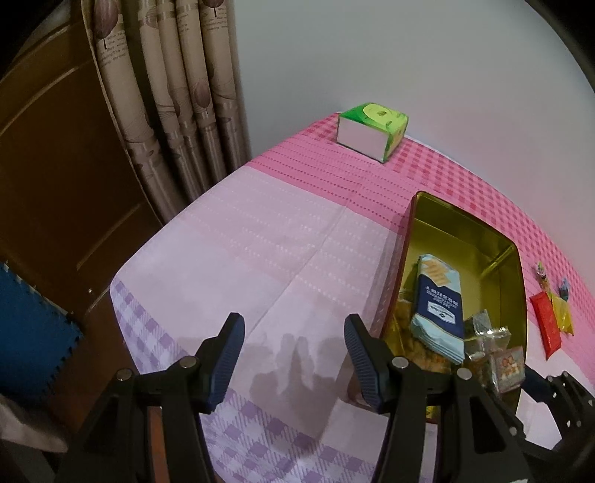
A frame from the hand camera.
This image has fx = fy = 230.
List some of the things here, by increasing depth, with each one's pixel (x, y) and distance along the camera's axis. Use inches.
- blue biscuit packet: [437, 321]; 5.9 in
- clear wrapped snack: [475, 349]; 5.9 in
- clear wrapped snack: [480, 322]; 6.3 in
- green tissue box: [374, 130]; 12.2 in

